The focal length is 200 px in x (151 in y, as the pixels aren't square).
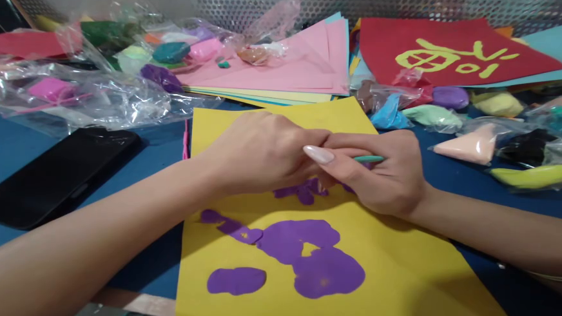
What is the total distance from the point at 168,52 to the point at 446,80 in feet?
1.39

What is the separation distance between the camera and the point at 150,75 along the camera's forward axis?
26.7 cm

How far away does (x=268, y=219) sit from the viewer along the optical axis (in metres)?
0.17

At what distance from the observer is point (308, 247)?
0.502ft

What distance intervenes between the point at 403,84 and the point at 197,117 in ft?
0.88

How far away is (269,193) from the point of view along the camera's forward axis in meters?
0.19

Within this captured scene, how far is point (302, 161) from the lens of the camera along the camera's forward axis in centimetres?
13.4

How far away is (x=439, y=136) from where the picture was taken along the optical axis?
263mm

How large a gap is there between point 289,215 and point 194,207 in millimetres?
80

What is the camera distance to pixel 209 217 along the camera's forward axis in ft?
0.56

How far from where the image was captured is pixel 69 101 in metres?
0.25

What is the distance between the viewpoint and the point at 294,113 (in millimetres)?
270

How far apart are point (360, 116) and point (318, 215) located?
171 mm

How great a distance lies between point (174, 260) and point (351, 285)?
0.430ft

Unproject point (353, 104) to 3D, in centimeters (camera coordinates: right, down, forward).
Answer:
(9.1, -8.9, 27.9)

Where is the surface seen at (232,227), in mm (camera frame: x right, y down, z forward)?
(-41, 77, 164)

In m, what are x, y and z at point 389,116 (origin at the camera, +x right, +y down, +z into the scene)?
(0.128, -0.064, 0.259)

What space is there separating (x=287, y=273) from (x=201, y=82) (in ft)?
1.16
